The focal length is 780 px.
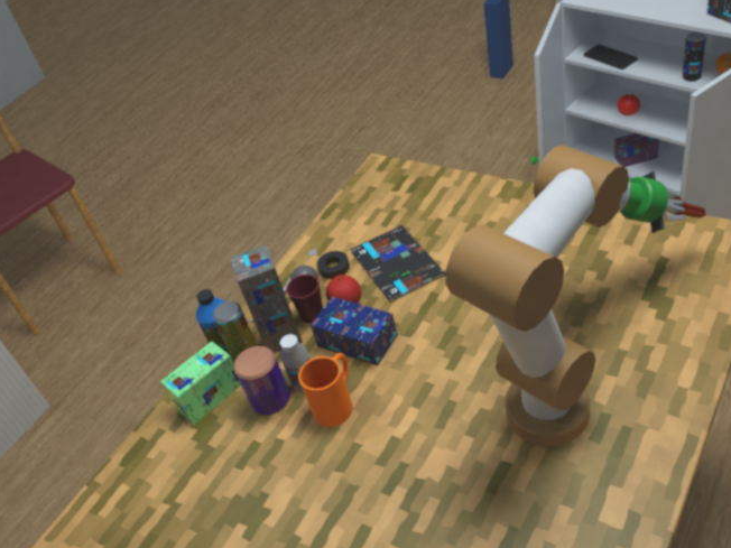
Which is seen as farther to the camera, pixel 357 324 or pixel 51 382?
pixel 51 382

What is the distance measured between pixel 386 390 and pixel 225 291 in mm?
1615

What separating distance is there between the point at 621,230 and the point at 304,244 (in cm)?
65.9

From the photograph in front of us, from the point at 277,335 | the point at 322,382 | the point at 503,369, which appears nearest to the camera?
the point at 503,369

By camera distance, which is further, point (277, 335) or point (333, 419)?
point (277, 335)

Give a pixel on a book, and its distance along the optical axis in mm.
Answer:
(397, 263), 1596 mm

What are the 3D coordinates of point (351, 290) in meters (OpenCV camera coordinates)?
(-0.027, 0.032, 1.500)

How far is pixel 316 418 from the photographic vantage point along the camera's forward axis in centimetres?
134.3

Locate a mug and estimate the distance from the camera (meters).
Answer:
[331, 398], 1.293 meters

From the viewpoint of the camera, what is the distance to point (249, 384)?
1.326 metres

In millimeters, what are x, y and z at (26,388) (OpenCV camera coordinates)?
(-1103, 372, 2531)

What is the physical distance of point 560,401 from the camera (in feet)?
3.782

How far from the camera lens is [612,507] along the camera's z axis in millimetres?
1144

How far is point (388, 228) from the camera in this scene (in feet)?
5.569

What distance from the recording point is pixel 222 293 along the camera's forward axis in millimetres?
2888

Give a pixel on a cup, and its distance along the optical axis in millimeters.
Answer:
[305, 296], 1471 millimeters

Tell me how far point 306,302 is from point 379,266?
19.7cm

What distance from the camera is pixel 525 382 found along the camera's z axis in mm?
1172

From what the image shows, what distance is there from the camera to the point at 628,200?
1.288 m

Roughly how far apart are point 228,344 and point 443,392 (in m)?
0.404

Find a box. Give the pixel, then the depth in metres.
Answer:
(265, 296), 1.397 metres
